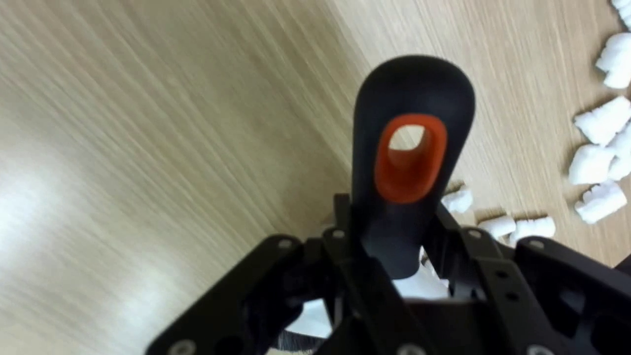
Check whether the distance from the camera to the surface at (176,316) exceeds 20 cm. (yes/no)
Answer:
Yes
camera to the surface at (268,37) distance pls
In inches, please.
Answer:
Maybe 7 in.
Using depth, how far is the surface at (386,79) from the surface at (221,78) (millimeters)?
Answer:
That's roughly 118 mm.
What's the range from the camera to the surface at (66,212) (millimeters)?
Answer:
Depth: 230 mm.
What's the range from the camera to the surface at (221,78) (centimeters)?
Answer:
Estimated at 20 cm.
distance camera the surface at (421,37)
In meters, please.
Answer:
0.19 m, roughly.
